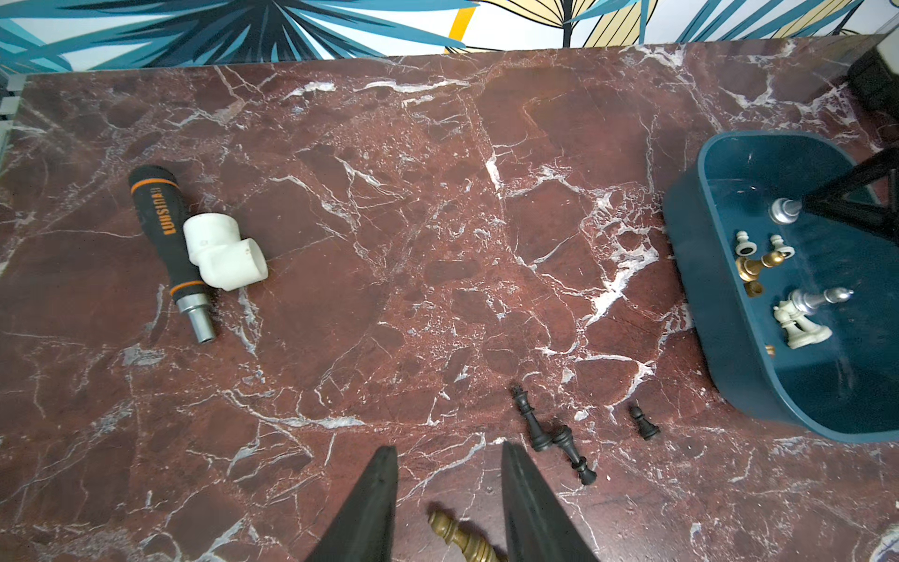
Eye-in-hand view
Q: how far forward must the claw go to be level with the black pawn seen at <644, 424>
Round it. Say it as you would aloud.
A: Five inches
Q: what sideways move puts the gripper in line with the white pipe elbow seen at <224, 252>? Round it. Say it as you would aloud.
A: Left by seven inches
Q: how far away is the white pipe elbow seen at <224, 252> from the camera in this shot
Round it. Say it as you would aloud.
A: Ten inches
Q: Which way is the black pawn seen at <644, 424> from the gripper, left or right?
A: Right
